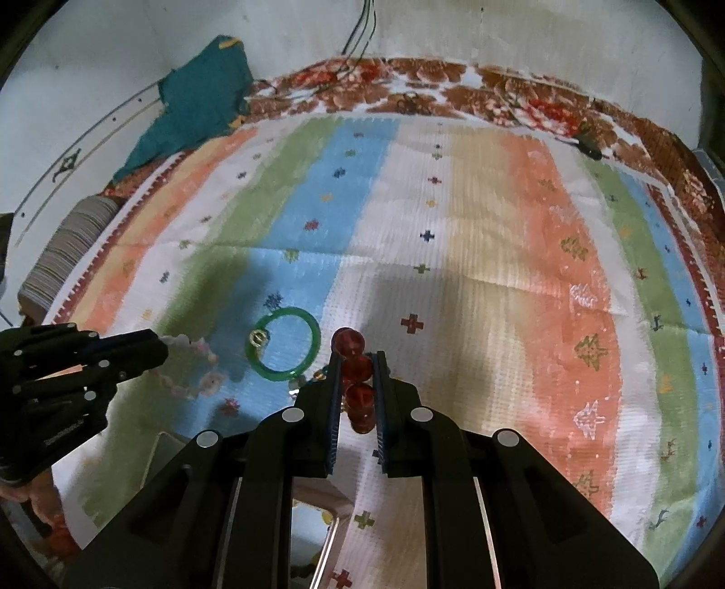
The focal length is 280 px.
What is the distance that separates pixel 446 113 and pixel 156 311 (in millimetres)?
651

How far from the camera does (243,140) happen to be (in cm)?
53.2

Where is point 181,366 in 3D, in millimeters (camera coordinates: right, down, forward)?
(-191, 74, 245)

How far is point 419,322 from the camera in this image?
24.4 cm

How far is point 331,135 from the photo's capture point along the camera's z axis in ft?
1.552

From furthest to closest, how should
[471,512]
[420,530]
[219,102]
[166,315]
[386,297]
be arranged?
1. [219,102]
2. [166,315]
3. [386,297]
4. [420,530]
5. [471,512]

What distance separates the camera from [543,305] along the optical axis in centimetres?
23.6

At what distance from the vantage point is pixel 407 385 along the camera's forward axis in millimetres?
99

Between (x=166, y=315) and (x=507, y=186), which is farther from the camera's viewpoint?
(x=507, y=186)

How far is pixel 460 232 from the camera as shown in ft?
0.981

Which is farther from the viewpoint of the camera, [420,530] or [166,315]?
[166,315]

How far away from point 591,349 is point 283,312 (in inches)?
12.41

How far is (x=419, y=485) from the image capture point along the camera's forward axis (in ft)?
0.560

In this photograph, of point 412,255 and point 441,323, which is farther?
point 412,255

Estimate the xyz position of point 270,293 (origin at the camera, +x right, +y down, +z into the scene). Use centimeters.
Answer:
(-9.7, -0.3, 28.6)

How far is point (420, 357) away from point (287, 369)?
0.383 feet

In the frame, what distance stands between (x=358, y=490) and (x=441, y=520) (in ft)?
0.559

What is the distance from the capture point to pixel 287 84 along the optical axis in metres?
0.671

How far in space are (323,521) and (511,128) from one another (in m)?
0.691

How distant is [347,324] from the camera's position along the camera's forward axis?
0.254 metres

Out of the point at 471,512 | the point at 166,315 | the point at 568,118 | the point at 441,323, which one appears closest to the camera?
the point at 471,512

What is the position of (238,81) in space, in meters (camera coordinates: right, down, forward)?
(-0.416, -0.722, 0.661)

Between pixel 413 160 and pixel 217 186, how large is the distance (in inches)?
13.49
